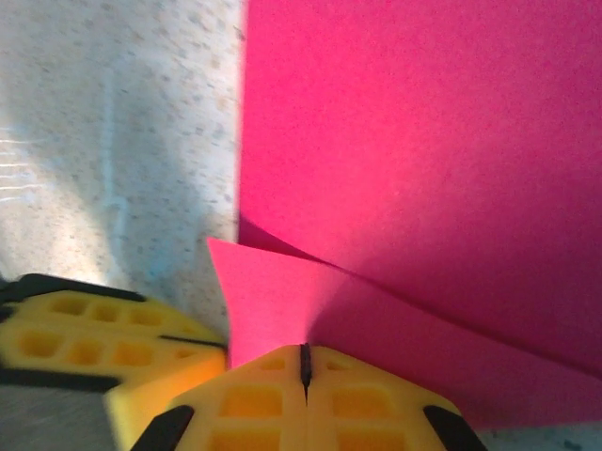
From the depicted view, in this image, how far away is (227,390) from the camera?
69mm

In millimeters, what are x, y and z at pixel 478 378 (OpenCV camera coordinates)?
(33, 28, 68)

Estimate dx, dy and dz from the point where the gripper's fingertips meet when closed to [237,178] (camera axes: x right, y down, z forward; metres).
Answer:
(-0.020, -0.050, 0.015)

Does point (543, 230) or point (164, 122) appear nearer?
point (543, 230)

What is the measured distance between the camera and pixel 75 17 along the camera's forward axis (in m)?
0.162

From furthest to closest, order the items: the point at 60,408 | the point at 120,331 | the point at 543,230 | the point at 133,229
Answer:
the point at 133,229, the point at 120,331, the point at 60,408, the point at 543,230

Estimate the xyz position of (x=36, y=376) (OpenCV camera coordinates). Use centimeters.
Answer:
(-6.3, 3.5, 8.7)

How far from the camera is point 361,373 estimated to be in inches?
2.94

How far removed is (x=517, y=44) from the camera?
2.27 inches

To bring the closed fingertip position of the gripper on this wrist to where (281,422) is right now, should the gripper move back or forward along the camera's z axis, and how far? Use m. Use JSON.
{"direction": "back", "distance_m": 0.034}

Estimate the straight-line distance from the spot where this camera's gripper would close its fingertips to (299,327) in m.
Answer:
0.010

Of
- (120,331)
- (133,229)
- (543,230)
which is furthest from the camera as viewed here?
(133,229)

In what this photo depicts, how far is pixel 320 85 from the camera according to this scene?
84mm

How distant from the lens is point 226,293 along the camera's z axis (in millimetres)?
112

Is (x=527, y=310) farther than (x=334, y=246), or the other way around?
(x=334, y=246)

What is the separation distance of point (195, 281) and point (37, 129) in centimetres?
17.5

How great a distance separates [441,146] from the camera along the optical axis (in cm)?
6.8

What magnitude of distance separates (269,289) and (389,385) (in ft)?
0.137

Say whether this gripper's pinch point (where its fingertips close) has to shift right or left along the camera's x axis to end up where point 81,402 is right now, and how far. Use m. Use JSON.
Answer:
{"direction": "left", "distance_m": 0.054}

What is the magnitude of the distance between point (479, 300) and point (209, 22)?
0.101 meters

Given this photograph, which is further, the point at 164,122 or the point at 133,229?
the point at 133,229

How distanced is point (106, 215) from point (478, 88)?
0.170 metres

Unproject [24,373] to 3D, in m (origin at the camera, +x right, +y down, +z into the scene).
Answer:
(-0.066, 0.034, 0.086)

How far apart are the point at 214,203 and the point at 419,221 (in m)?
0.068

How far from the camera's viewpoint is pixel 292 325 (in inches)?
3.82

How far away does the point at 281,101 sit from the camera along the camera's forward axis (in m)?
0.092

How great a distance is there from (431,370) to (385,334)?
0.011 m
